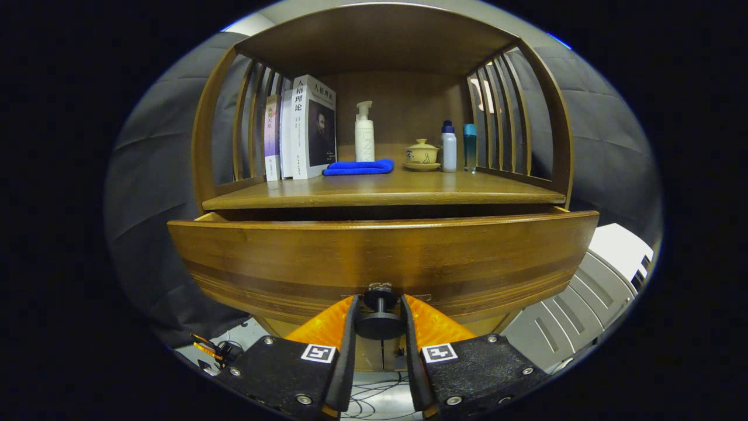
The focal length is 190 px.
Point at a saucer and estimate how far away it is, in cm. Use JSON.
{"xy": [419, 167], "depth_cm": 39.2}
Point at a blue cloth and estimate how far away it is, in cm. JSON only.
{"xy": [380, 167], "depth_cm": 36.7}
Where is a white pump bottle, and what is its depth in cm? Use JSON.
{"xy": [364, 124], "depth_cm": 38.2}
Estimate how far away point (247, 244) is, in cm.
12.7
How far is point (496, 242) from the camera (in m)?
0.114
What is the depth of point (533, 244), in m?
0.115
